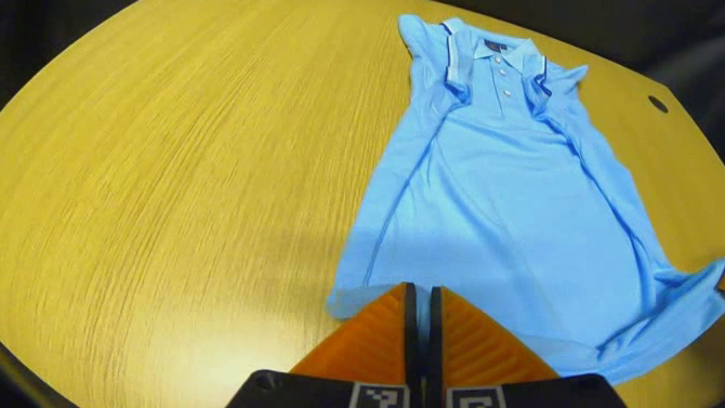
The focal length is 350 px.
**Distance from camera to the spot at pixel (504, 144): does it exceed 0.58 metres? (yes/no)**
no

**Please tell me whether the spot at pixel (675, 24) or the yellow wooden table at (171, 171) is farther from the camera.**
spot at pixel (675, 24)

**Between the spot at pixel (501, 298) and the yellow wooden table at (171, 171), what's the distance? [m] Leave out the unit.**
0.269

